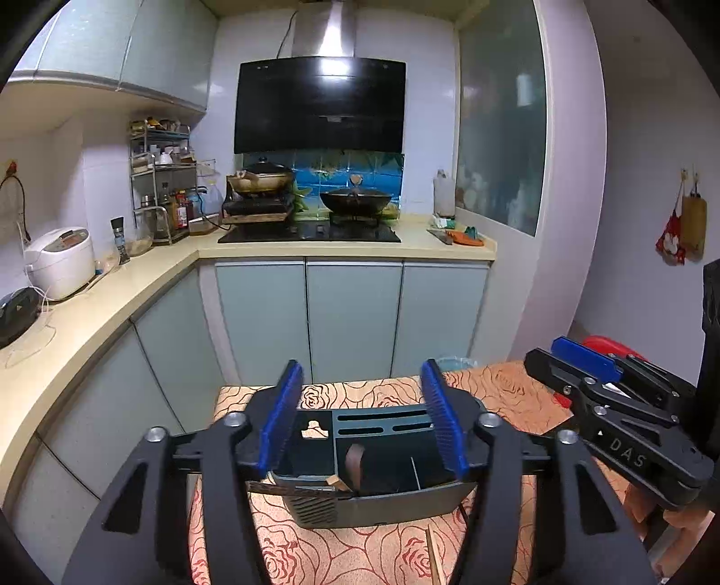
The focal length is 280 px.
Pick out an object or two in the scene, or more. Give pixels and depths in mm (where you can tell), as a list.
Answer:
- brown handle (356, 466)
- L-shaped counter (113, 288)
- grey-green utensil holder (383, 500): 212 mm
- rose-patterned tablecloth (342, 554)

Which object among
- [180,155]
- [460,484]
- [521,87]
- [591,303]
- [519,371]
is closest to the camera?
[460,484]

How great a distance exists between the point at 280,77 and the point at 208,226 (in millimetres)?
819

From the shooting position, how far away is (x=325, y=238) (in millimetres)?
1045

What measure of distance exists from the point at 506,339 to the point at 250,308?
3.335ft

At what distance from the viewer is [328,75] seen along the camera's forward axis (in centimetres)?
101.3

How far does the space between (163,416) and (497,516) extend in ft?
3.07

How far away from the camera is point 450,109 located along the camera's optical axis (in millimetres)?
1230

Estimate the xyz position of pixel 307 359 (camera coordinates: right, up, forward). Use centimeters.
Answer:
(-23.0, -26.9, 119.4)

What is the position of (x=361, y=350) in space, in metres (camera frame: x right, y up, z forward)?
(0.009, -0.223, 1.190)

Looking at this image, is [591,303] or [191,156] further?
[591,303]

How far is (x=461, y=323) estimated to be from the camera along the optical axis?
1.17 metres

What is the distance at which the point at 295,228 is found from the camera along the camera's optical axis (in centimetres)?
115.2

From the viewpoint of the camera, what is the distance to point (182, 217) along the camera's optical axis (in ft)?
3.61

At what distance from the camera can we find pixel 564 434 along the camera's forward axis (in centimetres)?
6.0

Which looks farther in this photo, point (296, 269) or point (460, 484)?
point (296, 269)

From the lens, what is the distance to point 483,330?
1128 millimetres

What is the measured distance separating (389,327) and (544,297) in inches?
24.85
